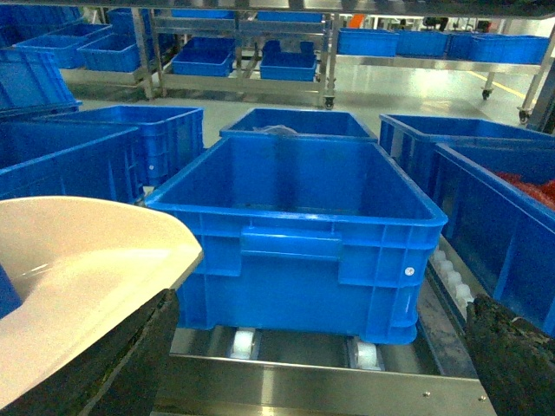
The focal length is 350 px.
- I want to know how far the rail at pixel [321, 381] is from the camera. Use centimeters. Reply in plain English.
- The z-distance from the camera to the rail at pixel [321, 381] is 35.8 cm.
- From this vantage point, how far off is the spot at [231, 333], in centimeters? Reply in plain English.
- The camera is separated from the spot at [231, 333] by 43.5 cm.
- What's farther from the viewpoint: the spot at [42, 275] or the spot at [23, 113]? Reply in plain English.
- Of the spot at [42, 275] and the spot at [23, 113], the camera is farther from the spot at [23, 113].
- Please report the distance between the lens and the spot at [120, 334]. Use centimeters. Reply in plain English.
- Measured from the camera, the spot at [120, 334] is 7.7 cm away.
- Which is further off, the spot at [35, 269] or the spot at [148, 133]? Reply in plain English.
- In terms of distance to the camera, between the spot at [35, 269] and the spot at [148, 133] the larger belongs to the spot at [148, 133].
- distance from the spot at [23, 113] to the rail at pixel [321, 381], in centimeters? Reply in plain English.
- Measured in 3D, the distance from the spot at [23, 113] to the rail at pixel [321, 381] is 107.6 cm.
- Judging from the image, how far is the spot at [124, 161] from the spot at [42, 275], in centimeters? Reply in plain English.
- The spot at [124, 161] and the spot at [42, 275] sit about 51.6 cm from each other.
